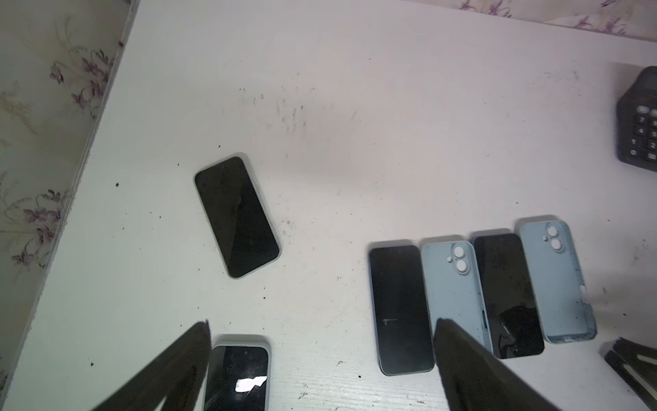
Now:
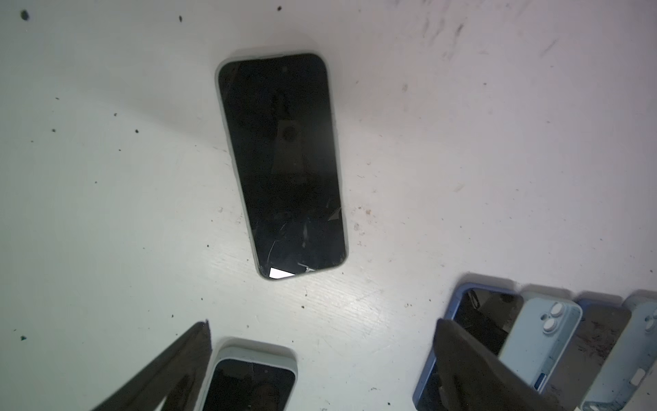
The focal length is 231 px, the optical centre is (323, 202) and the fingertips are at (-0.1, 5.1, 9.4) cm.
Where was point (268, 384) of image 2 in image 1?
[252, 369]
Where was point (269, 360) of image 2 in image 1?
[248, 344]
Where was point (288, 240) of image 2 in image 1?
[242, 249]
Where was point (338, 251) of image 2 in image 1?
[274, 248]
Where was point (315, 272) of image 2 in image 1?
[265, 267]
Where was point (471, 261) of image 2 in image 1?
[370, 234]
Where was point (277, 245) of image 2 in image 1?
[236, 254]
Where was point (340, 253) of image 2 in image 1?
[275, 249]
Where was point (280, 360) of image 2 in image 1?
[255, 343]
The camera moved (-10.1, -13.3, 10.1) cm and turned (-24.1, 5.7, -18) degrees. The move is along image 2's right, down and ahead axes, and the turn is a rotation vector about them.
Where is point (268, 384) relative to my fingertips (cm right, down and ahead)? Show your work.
In image 1: (252, 369)
Lens distortion: small
Without the rotation = (252, 369) rotated by (24.1, -5.7, 18) degrees = (211, 227)
Disparity in y = 227 − 384 = -157 px
Pixels from centre = 227 − 202 = 25 px
Depth = (focal length × move down − pixels from centre × move ahead) ÷ disparity = (231 × (-13.3) − 25 × 10.1) ÷ (-157) = (-3072.3 − 252.5) ÷ (-157) = -3324.8 ÷ (-157) = 21.2 cm
Right of the camera ≈ -5.1 cm
Down from the camera ≈ 15.6 cm
Offset = (right, down, depth) − fingertips = (-5.1, 15.6, 21.2) − (-0.1, 5.1, 9.4) = (-5.0, 10.5, 11.8) cm
Between the fingers? no
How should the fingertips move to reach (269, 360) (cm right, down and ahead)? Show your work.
In image 1: (248, 344)
Lens distortion: small
Without the rotation = (248, 344) rotated by (24.1, -5.7, 18) degrees = (210, 207)
Disparity in y = 207 − 360 = -153 px
Pixels from centre = 207 − 202 = 5 px
Depth = (focal length × move down − pixels from centre × move ahead) ÷ disparity = (231 × (-13.3) − 5 × 10.1) ÷ (-153) = (-3072.3 − 50.5) ÷ (-153) = -3122.8 ÷ (-153) = 20.4 cm
Right of the camera ≈ -4.8 cm
Down from the camera ≈ 13.1 cm
Offset = (right, down, depth) − fingertips = (-4.8, 13.1, 20.4) − (-0.1, 5.1, 9.4) = (-4.7, 8.0, 11.0) cm
Between the fingers? no
